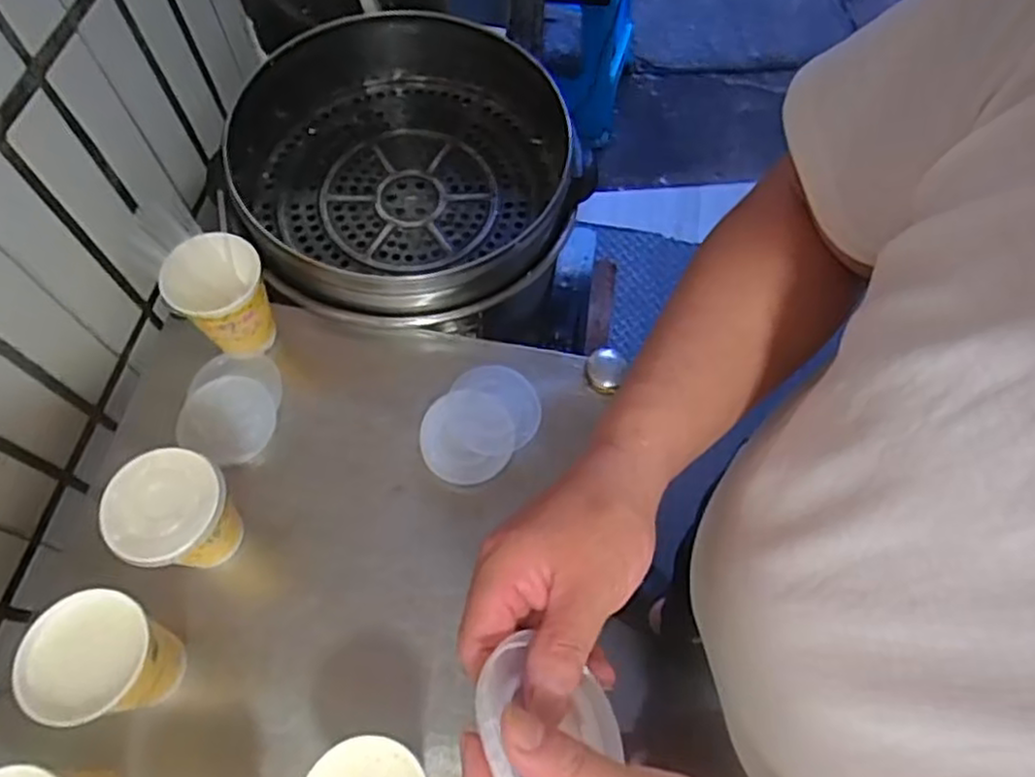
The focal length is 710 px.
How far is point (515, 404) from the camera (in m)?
0.62
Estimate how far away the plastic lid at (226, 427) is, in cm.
61.4
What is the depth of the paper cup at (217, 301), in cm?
61.5
